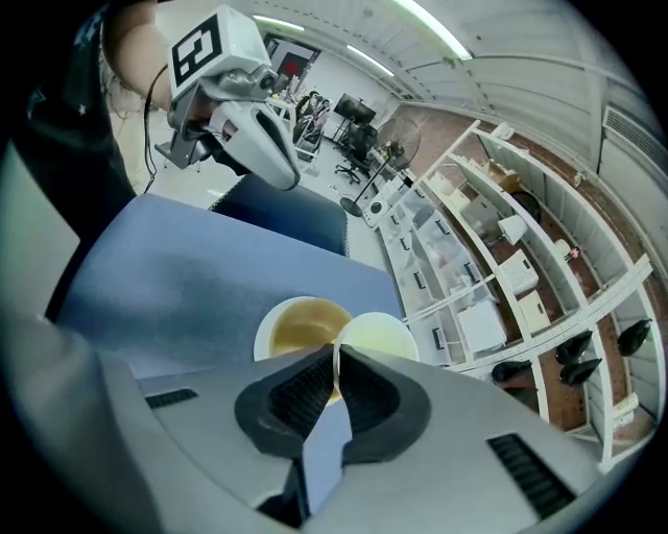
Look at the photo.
Question: The spot at pixel (241, 315) or the cup at (380, 337): which one is nearer the camera?
a: the cup at (380, 337) b: the spot at pixel (241, 315)
Answer: a

Question: When you look at this photo, can you tell me which of the two, the spot at pixel (267, 151) or the spot at pixel (316, 321), is positioned farther away from the camera that took it?
a: the spot at pixel (267, 151) b: the spot at pixel (316, 321)
Answer: b

Question: Guess how far the bowl at (297, 325) is from the lens.
a: 125 millimetres b: 194 millimetres c: 302 millimetres d: 470 millimetres
Answer: b

Question: camera to the spot at pixel (444, 223) distance pls
a: 1131 millimetres b: 1880 millimetres
Answer: a

